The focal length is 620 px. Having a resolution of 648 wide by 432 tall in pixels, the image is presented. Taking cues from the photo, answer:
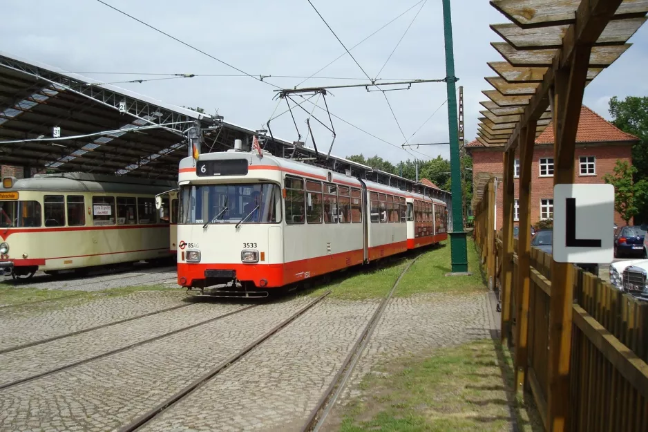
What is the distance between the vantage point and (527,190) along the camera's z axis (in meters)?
5.88

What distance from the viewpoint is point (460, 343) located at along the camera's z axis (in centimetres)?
834

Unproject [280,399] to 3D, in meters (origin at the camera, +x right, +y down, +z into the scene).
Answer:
(-0.42, 1.75, 5.89)

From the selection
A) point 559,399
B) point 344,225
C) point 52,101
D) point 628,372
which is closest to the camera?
point 628,372

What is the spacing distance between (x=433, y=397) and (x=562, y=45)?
3.40m

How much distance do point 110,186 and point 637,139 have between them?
4204 cm

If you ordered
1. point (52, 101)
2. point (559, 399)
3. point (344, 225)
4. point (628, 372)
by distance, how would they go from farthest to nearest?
point (52, 101), point (344, 225), point (559, 399), point (628, 372)

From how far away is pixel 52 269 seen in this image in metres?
18.6

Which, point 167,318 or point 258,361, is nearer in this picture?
point 258,361

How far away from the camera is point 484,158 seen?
174ft

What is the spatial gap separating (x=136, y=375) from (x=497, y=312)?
6.52 metres

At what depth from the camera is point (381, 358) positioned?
300 inches

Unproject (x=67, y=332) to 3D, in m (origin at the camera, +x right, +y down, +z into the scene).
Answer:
(-4.02, 1.82, 9.69)

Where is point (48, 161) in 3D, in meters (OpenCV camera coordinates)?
(-12.71, -2.52, 28.52)

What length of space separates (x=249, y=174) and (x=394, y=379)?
6621 millimetres

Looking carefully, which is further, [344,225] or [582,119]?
[582,119]

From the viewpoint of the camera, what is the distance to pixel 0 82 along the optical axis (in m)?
19.7

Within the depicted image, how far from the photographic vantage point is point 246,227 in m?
12.3

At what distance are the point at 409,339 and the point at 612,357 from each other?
5859 millimetres

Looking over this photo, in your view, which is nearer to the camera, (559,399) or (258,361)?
(559,399)

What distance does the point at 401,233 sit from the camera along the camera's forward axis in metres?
24.5

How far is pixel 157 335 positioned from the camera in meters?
9.20

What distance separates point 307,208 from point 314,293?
2050 mm
